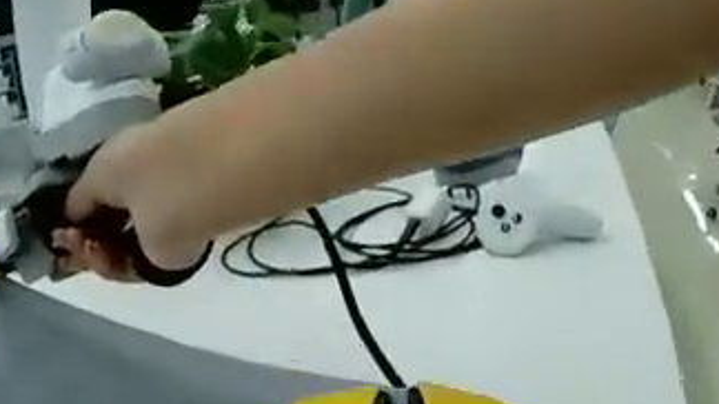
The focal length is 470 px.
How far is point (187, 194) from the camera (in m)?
0.15
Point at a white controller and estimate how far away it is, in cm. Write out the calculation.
Pixel: (518, 220)
Opposite edges: (475, 225), (570, 204)
Span in the image = √((570 - 475)² + (225 - 204)²) = 97 px
Real span ≈ 10.3 cm
Distance from the camera = focal length · real span / span in the image = 470 · 10.3 / 97 = 49.9 cm
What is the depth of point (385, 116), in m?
0.13
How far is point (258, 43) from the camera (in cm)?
58.2
